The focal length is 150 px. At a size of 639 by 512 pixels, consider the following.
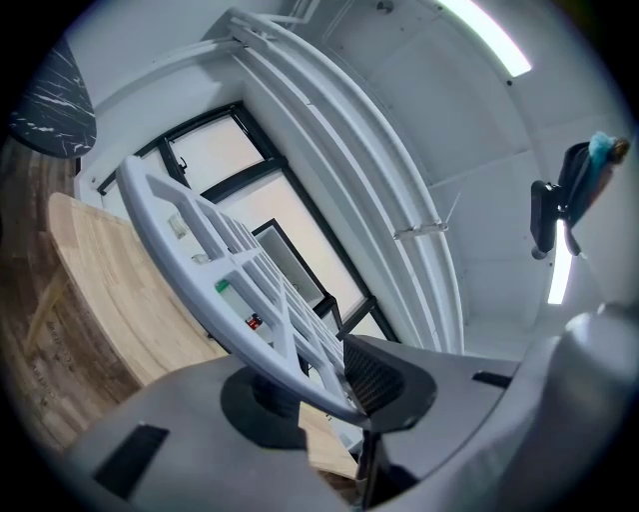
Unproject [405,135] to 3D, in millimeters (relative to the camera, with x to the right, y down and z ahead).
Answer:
(1041, -1527, 1411)

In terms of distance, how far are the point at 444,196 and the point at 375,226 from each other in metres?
1.145

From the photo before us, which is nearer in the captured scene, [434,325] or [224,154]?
[224,154]

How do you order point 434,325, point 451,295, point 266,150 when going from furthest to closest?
point 434,325 > point 266,150 > point 451,295

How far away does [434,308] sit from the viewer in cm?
119.7

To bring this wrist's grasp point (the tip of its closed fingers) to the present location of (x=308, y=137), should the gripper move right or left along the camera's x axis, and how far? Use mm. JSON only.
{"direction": "left", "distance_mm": 121}

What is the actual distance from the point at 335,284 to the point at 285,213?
0.819 metres

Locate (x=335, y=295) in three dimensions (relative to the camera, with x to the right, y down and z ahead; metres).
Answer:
(0.140, 0.363, 1.450)

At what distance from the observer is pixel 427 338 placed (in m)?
1.545

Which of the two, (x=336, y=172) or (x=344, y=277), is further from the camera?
(x=344, y=277)

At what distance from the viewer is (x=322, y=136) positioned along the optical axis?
1.027 m

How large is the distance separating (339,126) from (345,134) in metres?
0.073

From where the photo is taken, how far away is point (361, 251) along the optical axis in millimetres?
1246

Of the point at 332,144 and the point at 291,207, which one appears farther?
the point at 291,207

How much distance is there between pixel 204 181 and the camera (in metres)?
0.968

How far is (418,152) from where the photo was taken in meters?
1.446

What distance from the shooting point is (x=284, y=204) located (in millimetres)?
1284

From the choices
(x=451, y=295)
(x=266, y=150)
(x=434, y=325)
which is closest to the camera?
(x=451, y=295)

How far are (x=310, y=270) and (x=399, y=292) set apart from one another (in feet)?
3.771

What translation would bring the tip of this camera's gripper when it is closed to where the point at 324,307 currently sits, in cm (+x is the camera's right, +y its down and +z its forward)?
(0.5, 14.6, 48.8)

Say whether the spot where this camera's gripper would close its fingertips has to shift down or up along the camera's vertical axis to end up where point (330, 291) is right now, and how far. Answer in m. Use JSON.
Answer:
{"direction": "down", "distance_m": 0.264}

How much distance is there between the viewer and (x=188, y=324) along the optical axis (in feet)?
1.270

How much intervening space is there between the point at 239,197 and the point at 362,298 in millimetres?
1557

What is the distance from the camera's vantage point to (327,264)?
4.671ft

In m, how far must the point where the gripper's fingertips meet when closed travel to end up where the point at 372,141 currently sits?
1.122

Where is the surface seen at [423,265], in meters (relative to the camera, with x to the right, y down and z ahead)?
(0.802, 0.054, 1.052)

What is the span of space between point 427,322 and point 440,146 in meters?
2.008
